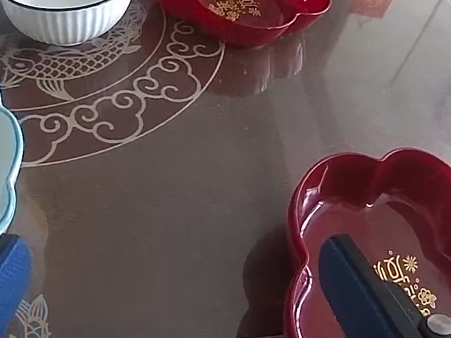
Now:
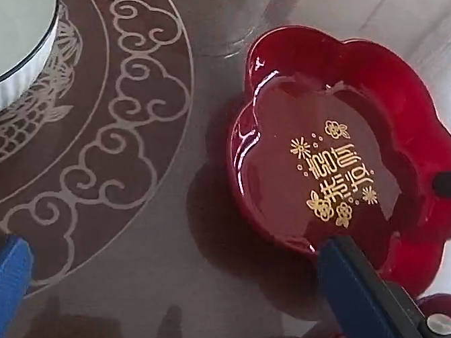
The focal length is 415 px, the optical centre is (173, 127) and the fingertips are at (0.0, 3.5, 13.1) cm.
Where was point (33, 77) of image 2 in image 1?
[116, 22]
